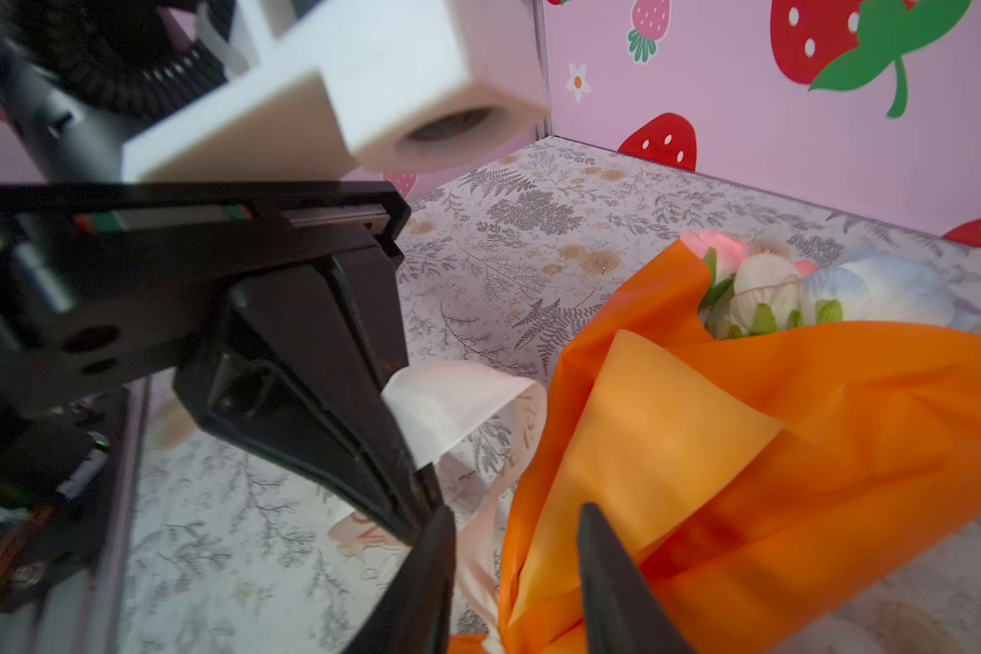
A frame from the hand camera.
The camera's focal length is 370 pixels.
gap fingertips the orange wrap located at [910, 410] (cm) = 17.6
